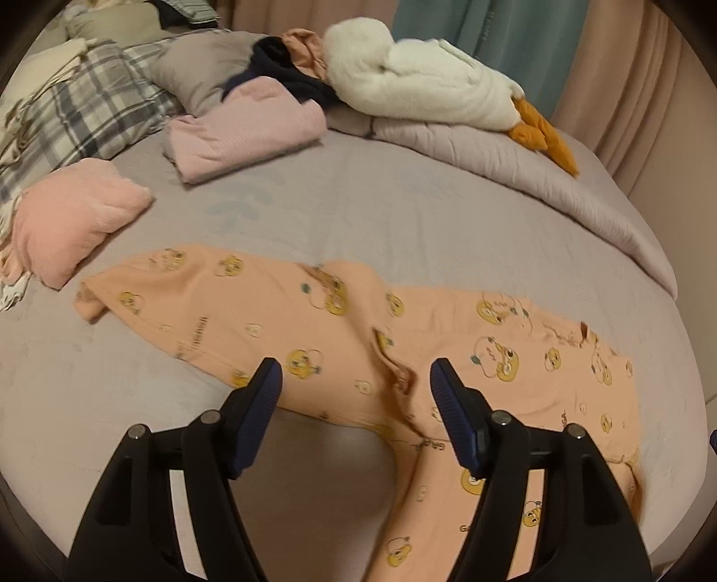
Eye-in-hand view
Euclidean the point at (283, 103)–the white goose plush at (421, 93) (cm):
24.3
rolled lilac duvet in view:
yes
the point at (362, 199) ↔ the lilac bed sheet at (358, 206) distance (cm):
1.9
